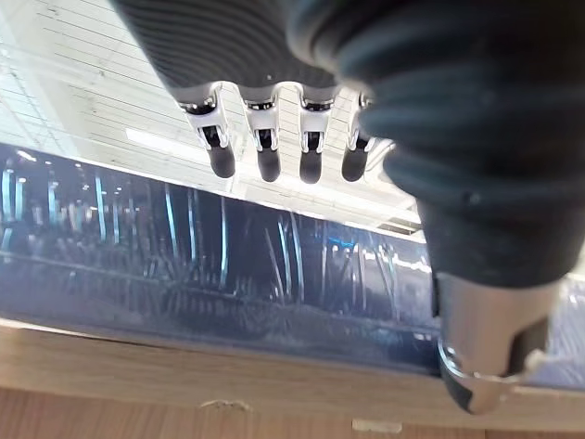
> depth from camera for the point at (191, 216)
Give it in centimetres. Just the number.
8.8
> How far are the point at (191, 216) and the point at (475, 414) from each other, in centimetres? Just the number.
11.7
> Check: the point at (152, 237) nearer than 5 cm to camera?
no
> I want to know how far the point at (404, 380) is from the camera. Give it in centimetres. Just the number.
10.4
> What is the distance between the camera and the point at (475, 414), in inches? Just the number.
3.7
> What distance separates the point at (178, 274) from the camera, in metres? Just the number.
0.088
